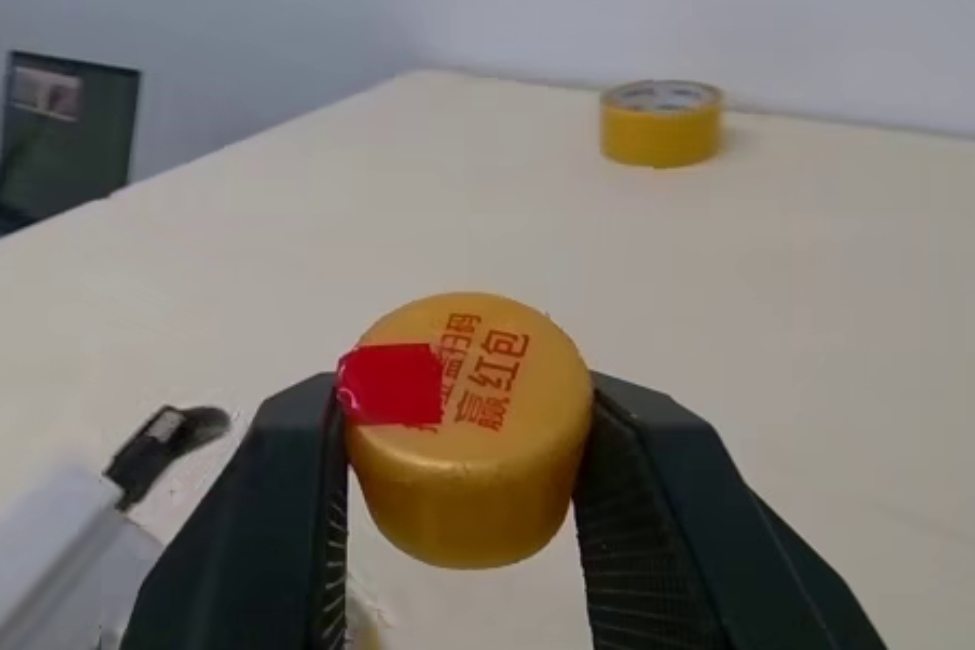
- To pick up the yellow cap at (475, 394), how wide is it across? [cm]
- ~2.5 cm
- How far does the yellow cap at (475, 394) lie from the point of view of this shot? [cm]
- ~9.1 cm
